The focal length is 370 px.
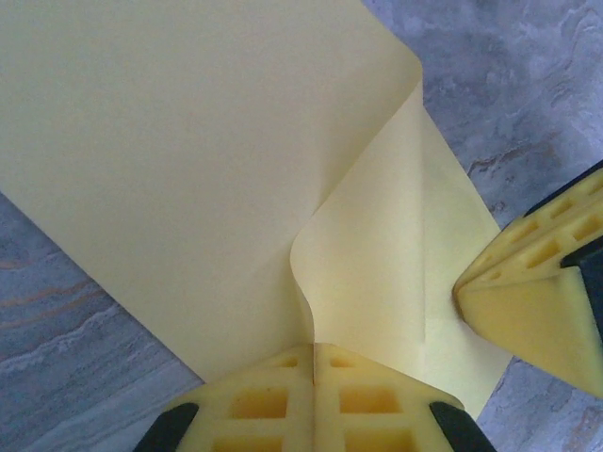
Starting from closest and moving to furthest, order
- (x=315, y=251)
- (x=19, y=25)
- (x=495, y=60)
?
(x=19, y=25), (x=315, y=251), (x=495, y=60)

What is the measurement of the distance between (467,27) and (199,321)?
12.6cm

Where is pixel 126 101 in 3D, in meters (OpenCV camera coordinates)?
(-0.038, -0.027, 0.078)

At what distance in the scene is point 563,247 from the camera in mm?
93

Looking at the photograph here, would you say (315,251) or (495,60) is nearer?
(315,251)

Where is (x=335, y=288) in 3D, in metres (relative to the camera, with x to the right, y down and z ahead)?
(0.008, 0.017, 0.099)

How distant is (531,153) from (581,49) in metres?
0.06

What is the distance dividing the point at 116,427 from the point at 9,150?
0.06 metres

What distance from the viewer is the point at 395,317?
10.7 centimetres

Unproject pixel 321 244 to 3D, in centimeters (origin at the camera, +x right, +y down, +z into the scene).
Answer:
(0.4, 0.5, 9.8)

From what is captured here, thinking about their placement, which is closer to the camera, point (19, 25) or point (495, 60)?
point (19, 25)

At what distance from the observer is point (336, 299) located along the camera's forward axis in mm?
99

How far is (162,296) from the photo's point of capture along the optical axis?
0.263 feet

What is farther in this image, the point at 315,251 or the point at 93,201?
the point at 315,251

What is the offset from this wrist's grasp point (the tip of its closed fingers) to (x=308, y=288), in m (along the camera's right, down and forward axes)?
(-0.001, -0.019, 0.003)

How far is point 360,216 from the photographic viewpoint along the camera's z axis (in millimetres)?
103

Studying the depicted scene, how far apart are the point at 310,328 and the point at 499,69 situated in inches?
4.46

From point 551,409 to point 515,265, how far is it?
0.08 m

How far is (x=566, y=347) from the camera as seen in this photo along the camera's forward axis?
8.8 centimetres

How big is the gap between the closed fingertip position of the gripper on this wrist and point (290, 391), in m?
0.03

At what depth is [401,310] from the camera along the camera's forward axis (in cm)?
10.8

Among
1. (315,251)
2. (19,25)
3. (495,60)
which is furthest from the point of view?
(495,60)

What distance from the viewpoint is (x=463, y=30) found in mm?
123

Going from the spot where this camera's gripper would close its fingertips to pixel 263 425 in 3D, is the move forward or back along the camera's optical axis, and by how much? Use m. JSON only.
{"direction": "back", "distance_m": 0.035}

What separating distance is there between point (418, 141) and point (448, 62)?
0.03 metres

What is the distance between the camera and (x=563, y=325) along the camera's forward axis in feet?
0.28

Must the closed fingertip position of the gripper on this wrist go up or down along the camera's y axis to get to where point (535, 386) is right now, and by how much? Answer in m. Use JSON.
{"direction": "down", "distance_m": 0.025}
